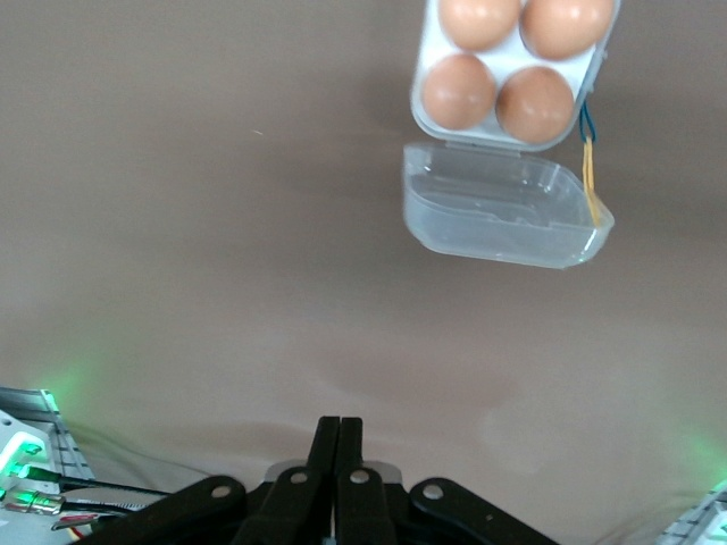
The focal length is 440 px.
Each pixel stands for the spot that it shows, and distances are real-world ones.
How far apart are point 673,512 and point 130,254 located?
2.411 ft

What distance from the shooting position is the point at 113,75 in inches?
11.66

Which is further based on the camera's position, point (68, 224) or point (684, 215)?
point (68, 224)

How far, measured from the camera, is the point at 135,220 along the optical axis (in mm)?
363

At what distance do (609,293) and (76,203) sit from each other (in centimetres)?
45.8

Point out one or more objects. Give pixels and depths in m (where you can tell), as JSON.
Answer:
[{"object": "lid", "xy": [506, 209]}, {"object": "box", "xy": [437, 51], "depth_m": 0.254}]

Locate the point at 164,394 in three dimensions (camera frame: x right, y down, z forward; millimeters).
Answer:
(-231, 133, 497)

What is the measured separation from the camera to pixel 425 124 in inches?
10.88

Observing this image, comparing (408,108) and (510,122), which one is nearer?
(510,122)

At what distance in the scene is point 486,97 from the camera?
0.253 metres

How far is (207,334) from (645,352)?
1.416 ft

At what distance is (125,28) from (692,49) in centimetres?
35.7

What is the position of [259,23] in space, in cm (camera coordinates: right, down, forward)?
(-6.7, -16.0, 27.4)

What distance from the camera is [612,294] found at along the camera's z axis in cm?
38.8

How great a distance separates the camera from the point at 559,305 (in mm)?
397

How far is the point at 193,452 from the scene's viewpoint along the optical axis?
56.7 cm

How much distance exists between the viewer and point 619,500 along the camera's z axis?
22.76 inches

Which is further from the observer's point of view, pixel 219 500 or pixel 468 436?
pixel 468 436
